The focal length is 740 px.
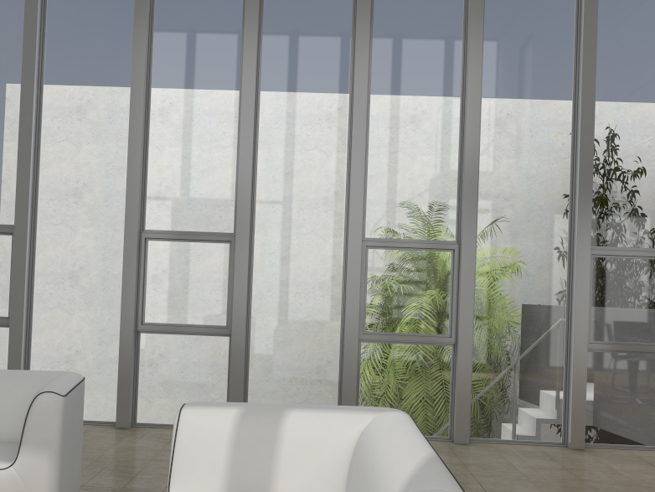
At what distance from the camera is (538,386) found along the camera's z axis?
6079 mm

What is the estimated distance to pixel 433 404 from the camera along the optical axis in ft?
19.9

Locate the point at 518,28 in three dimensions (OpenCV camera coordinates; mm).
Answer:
(1564, -1788, 6255)

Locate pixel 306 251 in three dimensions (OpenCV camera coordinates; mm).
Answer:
(-177, 49, 6130)

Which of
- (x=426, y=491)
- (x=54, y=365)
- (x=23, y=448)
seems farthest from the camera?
(x=54, y=365)

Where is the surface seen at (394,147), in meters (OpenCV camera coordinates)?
(0.55, -0.81, 6.19)

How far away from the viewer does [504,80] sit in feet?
20.4

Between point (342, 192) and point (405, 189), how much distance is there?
1.70 feet

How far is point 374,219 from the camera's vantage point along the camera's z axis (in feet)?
20.2

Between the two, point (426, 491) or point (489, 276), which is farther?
point (489, 276)

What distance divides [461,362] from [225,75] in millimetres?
3043

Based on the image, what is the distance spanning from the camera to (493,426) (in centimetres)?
606

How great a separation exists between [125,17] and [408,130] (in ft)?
8.37

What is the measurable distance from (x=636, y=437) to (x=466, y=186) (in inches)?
96.4

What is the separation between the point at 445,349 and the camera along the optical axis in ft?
20.0

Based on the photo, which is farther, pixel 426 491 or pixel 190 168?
pixel 190 168

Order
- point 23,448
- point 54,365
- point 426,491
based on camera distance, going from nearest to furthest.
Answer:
point 426,491, point 23,448, point 54,365

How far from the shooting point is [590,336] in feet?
20.0

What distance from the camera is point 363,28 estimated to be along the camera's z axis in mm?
6130

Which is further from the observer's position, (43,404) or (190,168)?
(190,168)

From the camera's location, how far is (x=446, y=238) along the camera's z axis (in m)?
6.15

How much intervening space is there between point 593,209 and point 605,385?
1432 millimetres

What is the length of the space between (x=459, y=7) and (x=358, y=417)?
4384 mm
